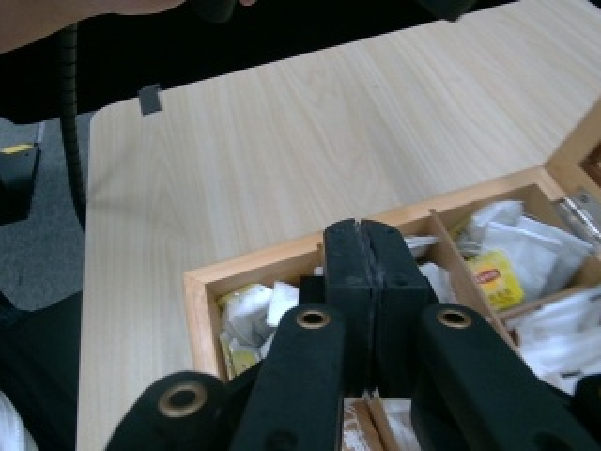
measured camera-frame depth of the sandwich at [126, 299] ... sandwich not visible
